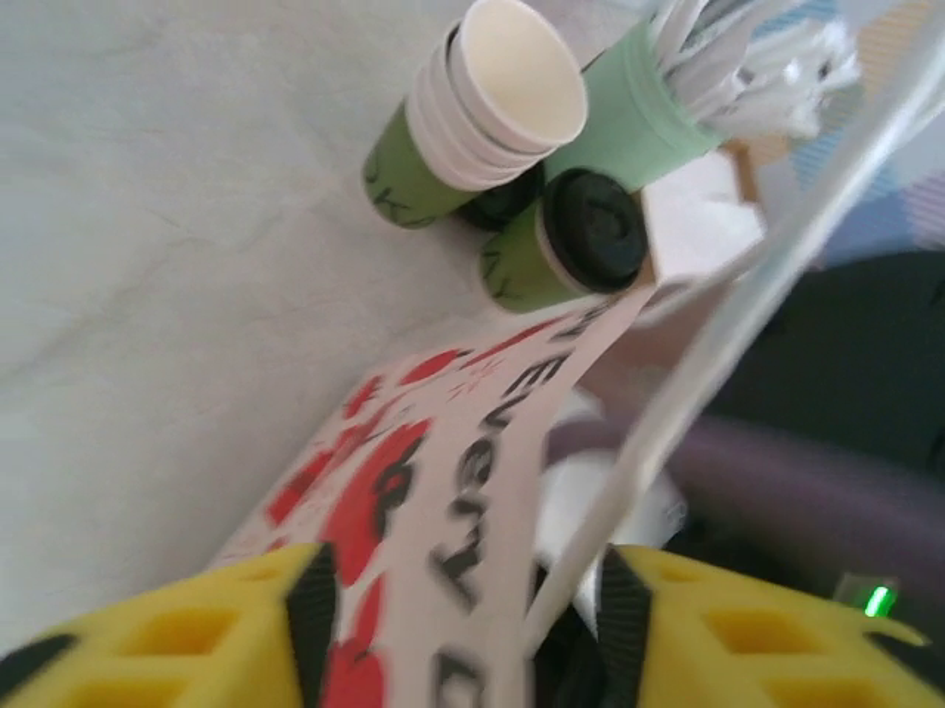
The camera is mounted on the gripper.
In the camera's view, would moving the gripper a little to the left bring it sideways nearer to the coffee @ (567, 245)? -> no
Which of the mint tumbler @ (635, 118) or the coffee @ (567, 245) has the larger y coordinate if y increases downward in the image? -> the coffee
